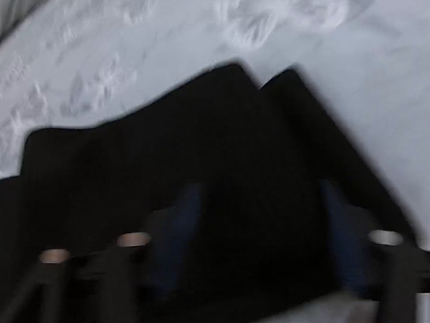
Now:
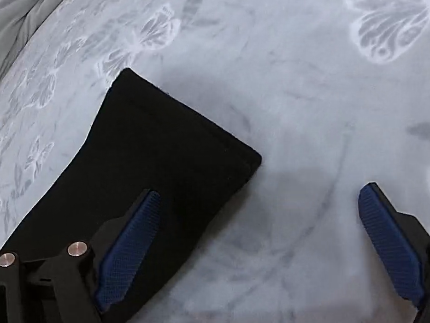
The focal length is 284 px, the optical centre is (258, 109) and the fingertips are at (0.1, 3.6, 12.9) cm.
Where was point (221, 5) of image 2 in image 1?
[402, 14]
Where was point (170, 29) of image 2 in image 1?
[333, 9]
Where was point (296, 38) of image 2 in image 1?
out of view
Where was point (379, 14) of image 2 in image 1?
out of view
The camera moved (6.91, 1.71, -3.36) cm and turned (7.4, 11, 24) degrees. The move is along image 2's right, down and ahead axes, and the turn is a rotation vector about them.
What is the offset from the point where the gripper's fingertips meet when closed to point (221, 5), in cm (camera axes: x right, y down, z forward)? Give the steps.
Match in image 1: (402, 14)
Lens distortion: too large to triangulate
Estimated depth: about 23.6 cm
Right of the camera: about -3.3 cm
Down from the camera: about -9.1 cm
Offset = (right, down, depth) - fingertips = (-3.3, -9.1, 23.6) - (0.1, 3.6, 12.9) = (-3.4, -12.7, 10.7) cm
Between the fingers? no
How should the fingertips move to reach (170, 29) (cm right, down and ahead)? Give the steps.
Match in image 1: (333, 9)
Lens distortion: too large to triangulate
Estimated depth: about 24.8 cm
Right of the camera: about -8.2 cm
Down from the camera: about -7.5 cm
Offset = (right, down, depth) - fingertips = (-8.2, -7.5, 24.8) - (0.1, 3.6, 12.9) = (-8.3, -11.1, 11.9) cm
Between the fingers? no
